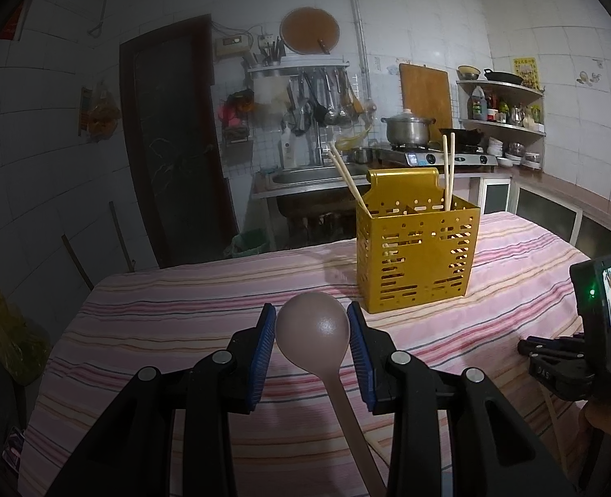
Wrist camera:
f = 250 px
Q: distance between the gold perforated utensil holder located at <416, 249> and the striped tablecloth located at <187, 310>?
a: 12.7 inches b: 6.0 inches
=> a
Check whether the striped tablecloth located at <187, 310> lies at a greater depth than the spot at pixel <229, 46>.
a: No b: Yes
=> a
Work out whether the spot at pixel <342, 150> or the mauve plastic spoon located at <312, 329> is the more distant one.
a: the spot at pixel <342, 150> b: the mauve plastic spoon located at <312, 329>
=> a
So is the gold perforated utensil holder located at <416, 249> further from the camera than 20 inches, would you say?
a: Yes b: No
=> b
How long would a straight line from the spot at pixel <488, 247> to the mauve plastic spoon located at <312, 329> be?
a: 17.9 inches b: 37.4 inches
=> a
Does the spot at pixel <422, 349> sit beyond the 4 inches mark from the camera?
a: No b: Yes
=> b
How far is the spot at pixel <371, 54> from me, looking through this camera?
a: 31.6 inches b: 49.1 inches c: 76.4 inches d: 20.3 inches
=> b
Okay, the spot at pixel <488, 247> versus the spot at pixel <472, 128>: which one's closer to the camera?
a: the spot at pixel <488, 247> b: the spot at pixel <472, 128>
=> a
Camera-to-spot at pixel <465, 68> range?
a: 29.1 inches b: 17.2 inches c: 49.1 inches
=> c
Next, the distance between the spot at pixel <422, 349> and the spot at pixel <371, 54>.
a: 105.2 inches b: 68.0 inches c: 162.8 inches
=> b
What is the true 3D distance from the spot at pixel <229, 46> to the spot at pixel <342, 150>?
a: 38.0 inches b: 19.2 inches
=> a
